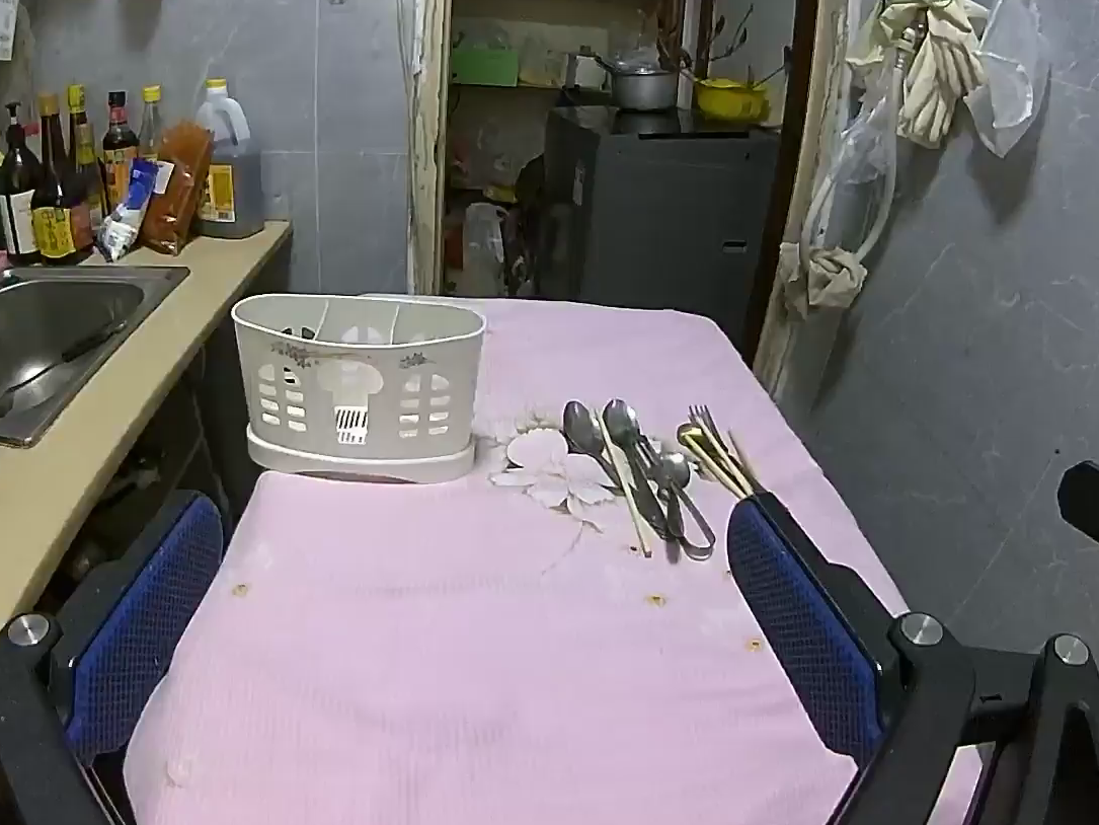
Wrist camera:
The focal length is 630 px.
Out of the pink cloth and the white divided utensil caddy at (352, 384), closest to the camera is the pink cloth.
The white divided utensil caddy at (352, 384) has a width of 177 millimetres.
